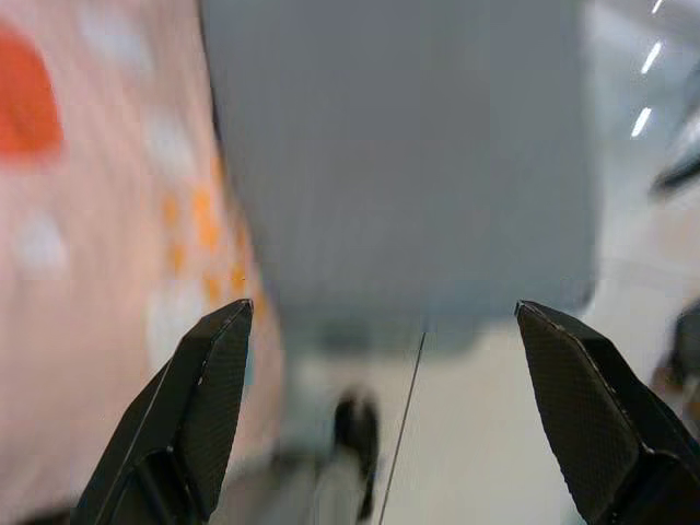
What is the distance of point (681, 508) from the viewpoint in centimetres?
7.2

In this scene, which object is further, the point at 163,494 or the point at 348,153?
the point at 348,153

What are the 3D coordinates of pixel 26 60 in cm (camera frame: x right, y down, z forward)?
(-18.4, -11.2, 25.2)

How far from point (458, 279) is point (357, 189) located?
0.12 metres

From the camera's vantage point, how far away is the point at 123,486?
0.07 meters

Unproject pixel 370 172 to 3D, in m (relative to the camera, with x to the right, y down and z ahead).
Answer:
(0.018, -0.075, 0.391)

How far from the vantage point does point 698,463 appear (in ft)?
0.22

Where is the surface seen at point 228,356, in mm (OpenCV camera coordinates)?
(-26, 21, 95)

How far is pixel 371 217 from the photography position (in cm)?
38.4

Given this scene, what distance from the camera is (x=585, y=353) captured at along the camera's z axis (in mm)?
85

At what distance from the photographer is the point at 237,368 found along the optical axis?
103 millimetres

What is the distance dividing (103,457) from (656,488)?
88 millimetres

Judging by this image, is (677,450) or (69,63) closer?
(677,450)

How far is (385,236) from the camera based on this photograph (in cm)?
38.2

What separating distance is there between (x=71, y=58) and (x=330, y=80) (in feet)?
0.69

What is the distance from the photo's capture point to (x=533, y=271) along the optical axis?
38.9 centimetres

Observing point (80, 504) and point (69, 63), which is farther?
point (69, 63)

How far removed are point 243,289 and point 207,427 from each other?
0.27 metres

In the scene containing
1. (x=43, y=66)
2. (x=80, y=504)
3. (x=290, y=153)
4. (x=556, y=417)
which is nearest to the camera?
(x=80, y=504)

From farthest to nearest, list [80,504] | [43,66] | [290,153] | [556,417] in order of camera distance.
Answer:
[290,153] > [43,66] > [556,417] > [80,504]

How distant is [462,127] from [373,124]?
0.08m

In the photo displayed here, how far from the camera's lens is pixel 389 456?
642 millimetres

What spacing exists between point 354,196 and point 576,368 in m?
0.31
